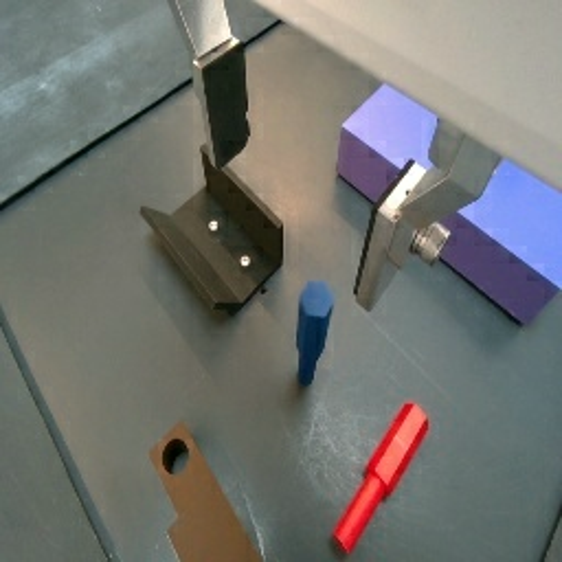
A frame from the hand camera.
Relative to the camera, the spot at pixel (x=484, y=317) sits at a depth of 13.1 in.
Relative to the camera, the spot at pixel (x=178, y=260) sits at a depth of 12.6 in.
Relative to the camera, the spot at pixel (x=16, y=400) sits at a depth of 11.0 in.
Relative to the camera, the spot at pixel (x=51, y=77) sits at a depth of 16.2 in.
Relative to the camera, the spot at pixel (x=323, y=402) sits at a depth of 11.8 in.
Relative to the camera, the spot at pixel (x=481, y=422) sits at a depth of 11.4 in.
